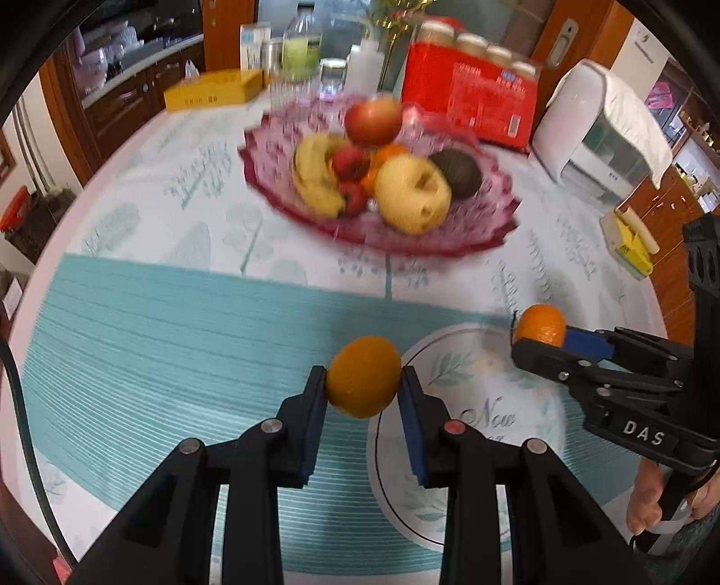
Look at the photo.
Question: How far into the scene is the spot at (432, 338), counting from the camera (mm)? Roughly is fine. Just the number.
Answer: 225

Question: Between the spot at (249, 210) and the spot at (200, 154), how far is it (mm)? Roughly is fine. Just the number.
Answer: 152

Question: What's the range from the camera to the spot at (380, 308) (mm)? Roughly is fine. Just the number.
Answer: 229

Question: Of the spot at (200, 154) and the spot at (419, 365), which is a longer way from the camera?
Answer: spot at (200, 154)

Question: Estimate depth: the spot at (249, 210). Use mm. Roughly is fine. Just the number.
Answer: 254

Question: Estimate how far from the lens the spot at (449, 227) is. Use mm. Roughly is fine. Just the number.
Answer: 247

